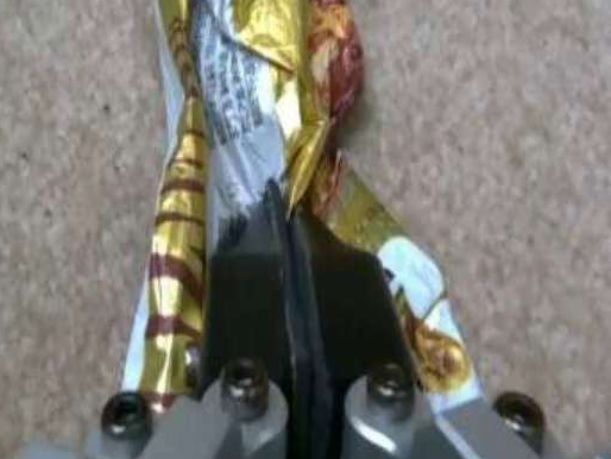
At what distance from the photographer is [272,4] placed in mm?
156

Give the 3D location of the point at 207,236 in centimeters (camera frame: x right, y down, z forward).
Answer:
(-2.5, 0.1, 14.2)

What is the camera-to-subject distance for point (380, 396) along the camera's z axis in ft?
0.30

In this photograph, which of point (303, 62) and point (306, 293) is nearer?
point (306, 293)

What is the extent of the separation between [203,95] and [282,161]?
27 millimetres

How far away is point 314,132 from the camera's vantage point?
149mm

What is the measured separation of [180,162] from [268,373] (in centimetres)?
6.2

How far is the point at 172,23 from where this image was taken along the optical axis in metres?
0.16

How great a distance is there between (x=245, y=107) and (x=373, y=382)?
7.5 centimetres

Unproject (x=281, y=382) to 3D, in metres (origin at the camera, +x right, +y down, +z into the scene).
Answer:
(-0.004, 0.020, 0.098)

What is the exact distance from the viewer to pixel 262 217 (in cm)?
13.8

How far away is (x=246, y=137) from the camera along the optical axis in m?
0.15

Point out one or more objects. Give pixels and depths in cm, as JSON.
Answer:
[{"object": "wrapper", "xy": [252, 37], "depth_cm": 15.2}]

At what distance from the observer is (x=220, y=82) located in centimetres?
15.3

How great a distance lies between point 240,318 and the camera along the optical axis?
108 millimetres
